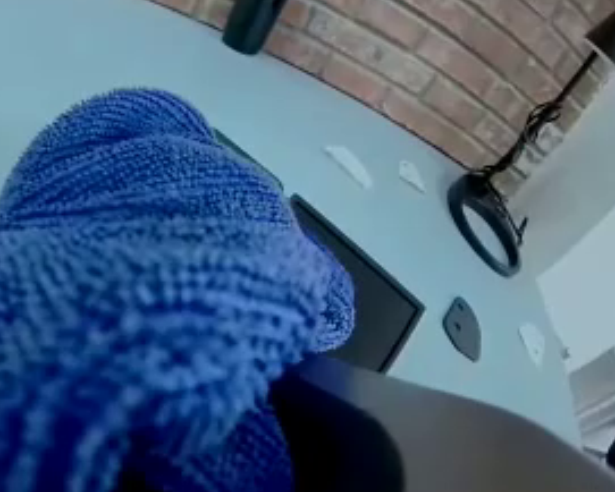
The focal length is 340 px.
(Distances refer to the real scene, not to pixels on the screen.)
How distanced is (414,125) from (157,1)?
521 millimetres

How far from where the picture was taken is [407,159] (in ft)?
1.836

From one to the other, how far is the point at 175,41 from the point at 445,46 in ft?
1.458

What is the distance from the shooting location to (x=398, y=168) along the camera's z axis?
20.16 inches

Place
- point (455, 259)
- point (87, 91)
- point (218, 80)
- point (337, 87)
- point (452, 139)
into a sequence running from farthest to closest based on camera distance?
point (452, 139)
point (337, 87)
point (455, 259)
point (218, 80)
point (87, 91)

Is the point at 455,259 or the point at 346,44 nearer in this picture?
the point at 455,259

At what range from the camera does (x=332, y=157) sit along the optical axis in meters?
0.423

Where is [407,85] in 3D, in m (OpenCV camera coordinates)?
(0.189, -0.266, 0.596)

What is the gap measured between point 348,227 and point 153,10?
0.459 metres

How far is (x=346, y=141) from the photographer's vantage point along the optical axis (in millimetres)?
473

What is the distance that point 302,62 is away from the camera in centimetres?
56.2

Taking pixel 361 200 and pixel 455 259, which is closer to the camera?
pixel 361 200

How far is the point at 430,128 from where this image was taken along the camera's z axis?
0.655 m

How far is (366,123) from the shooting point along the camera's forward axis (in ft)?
1.840

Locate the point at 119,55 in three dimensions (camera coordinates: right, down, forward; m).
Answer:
(-0.201, -0.217, 0.309)

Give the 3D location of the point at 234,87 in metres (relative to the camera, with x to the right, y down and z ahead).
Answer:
(-0.081, -0.200, 0.404)

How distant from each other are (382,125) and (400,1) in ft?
0.668

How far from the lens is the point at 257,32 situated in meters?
0.468

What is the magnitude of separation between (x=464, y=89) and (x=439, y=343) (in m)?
0.466

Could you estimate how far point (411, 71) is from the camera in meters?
0.579

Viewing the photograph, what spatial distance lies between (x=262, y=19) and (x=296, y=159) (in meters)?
0.259

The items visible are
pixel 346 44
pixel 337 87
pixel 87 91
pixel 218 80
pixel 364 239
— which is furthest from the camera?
pixel 337 87

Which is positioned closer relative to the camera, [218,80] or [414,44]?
[218,80]
